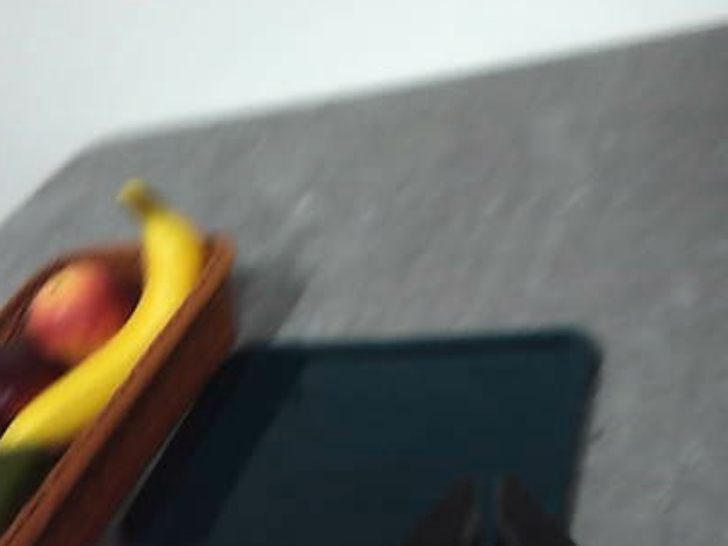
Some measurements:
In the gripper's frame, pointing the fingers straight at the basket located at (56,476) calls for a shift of 23 cm left and 17 cm down.
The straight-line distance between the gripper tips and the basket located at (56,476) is 39 cm.
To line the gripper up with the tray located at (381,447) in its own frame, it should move 6 cm left and 17 cm down.
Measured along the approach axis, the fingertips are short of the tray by 29 cm.
